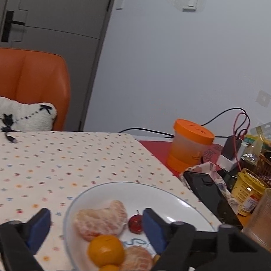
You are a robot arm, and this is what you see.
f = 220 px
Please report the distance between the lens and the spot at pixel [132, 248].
It's about 234 millimeters away.
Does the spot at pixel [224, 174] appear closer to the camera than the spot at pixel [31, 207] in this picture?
no
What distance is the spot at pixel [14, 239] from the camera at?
It's about 72 millimeters away.
